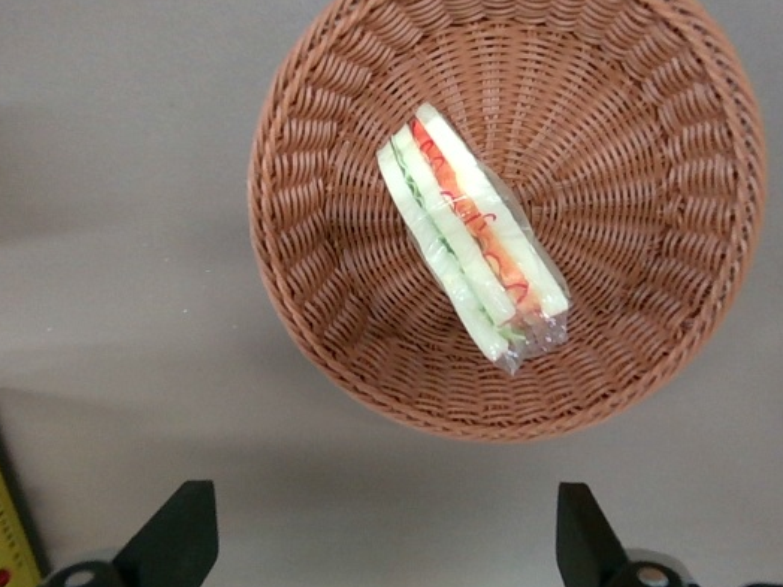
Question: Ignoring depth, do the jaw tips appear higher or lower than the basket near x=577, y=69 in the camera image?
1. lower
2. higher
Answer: 1

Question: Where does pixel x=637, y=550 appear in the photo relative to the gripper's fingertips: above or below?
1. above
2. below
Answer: 2

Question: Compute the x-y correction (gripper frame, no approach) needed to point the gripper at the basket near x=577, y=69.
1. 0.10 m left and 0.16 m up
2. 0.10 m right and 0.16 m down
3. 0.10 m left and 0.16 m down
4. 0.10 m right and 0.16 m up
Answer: 4

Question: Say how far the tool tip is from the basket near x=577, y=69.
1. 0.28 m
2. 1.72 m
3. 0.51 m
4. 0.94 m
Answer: 1

